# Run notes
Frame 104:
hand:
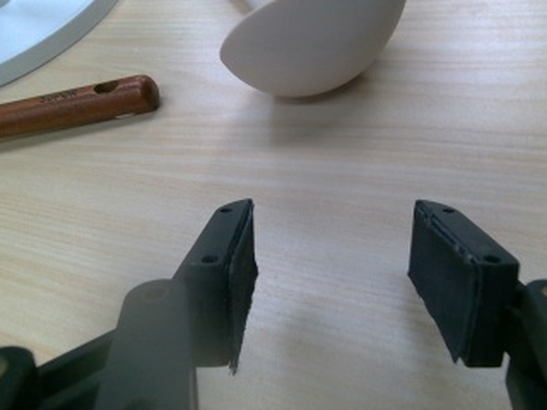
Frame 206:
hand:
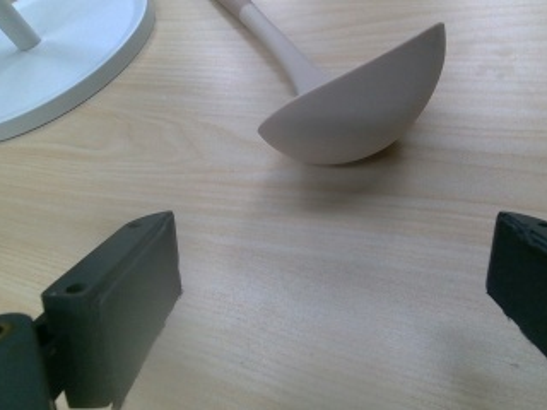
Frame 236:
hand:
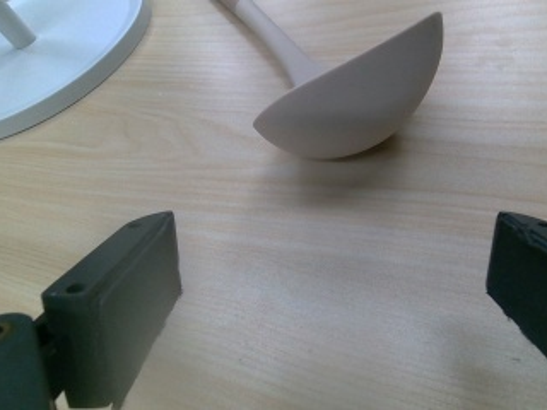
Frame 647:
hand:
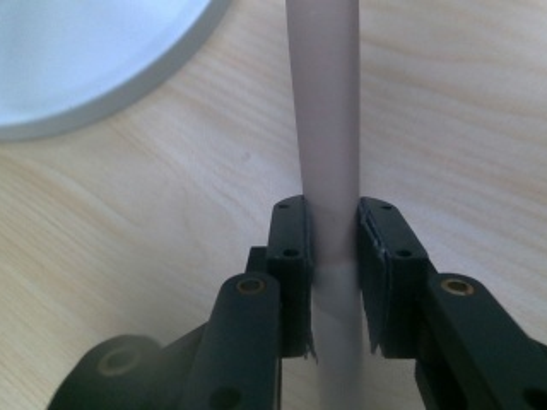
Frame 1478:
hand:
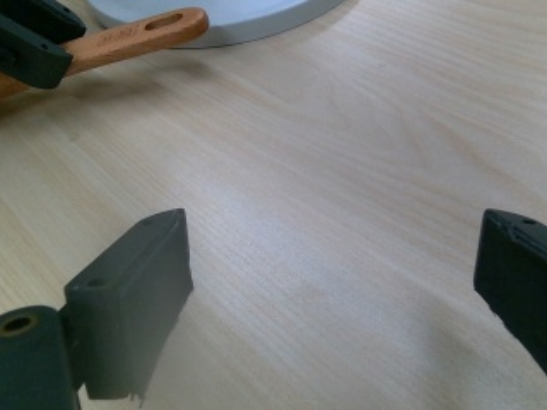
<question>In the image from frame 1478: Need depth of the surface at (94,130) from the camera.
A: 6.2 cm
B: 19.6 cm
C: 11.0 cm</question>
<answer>B: 19.6 cm</answer>
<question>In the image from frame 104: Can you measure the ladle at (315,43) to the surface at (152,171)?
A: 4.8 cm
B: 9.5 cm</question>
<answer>B: 9.5 cm</answer>
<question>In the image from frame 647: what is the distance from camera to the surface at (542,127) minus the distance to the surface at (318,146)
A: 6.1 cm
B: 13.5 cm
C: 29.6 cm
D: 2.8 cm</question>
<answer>A: 6.1 cm</answer>
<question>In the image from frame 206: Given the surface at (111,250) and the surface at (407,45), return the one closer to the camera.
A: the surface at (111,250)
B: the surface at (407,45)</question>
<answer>A: the surface at (111,250)</answer>
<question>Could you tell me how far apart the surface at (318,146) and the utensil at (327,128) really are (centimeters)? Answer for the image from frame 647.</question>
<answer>0.4 cm</answer>
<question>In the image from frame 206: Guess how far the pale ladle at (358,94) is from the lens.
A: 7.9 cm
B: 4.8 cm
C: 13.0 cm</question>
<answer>C: 13.0 cm</answer>
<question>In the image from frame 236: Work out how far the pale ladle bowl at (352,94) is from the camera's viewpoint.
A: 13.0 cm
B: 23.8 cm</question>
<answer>A: 13.0 cm</answer>
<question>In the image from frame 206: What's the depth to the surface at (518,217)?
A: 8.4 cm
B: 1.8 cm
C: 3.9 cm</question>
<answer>A: 8.4 cm</answer>
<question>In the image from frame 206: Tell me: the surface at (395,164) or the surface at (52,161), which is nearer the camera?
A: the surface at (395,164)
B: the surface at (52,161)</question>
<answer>A: the surface at (395,164)</answer>
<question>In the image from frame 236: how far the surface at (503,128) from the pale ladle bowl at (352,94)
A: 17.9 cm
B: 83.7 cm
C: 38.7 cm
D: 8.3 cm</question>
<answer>D: 8.3 cm</answer>
